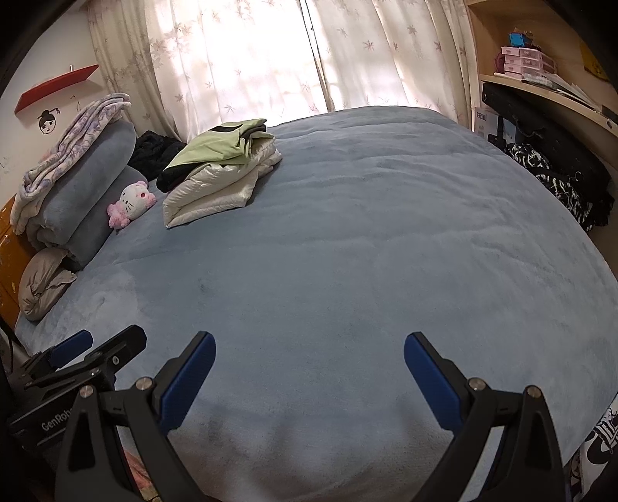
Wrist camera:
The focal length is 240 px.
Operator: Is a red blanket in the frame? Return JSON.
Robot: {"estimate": false}
Operator: Which has the larger distance to the camera, the green garment or point column 397, row 360? Return JSON.
Robot: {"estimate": "green garment"}
Operator: Depth reading at point column 332, row 446? (in inches) Return JSON.
Robot: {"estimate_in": 6.8}
Operator: Can you see the jacket? Return JSON.
Robot: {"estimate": true}
